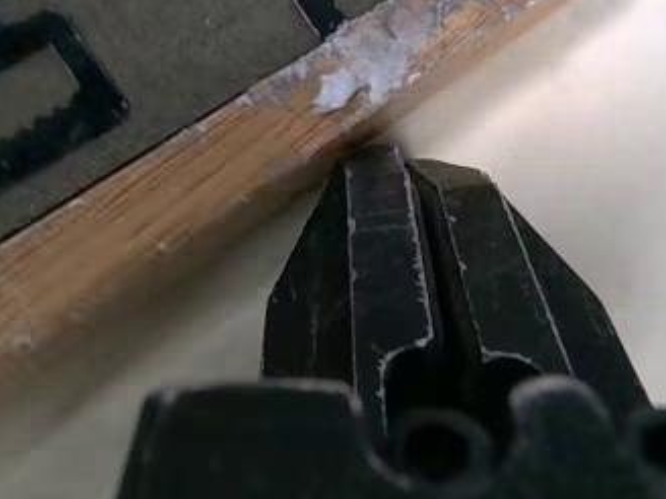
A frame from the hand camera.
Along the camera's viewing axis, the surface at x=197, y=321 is 10.5 centimeters out.
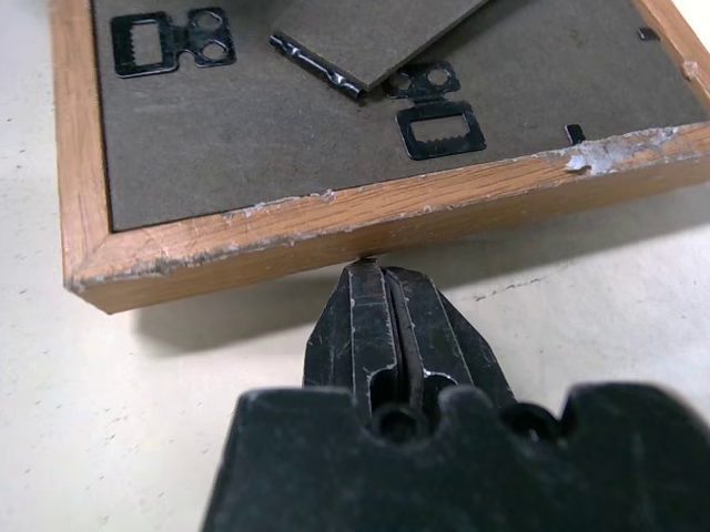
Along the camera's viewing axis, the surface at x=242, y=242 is 9.3 centimeters out.
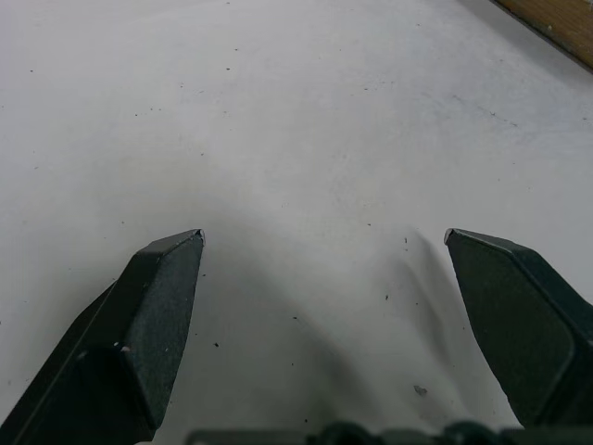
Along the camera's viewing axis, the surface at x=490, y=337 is 8.1 centimeters out.
